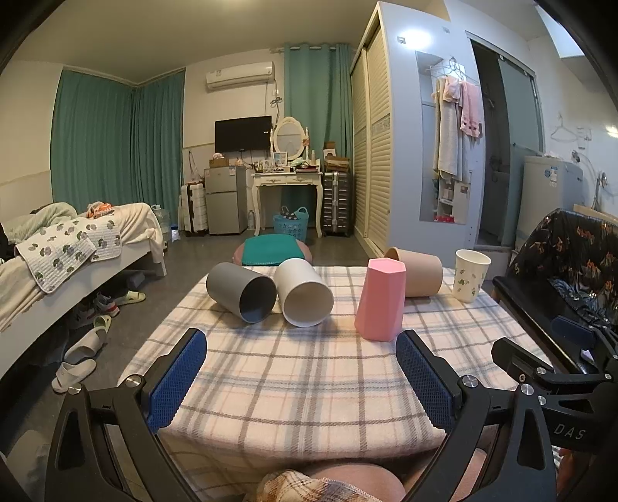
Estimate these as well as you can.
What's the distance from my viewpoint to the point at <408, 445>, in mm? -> about 149 millimeters
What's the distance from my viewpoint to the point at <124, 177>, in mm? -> about 2640 millimeters
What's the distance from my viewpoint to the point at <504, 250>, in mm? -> about 1404 millimeters
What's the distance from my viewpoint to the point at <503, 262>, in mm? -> about 1437 millimeters
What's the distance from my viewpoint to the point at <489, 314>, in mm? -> about 311 millimeters
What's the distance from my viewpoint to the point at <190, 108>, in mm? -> about 2498 millimeters
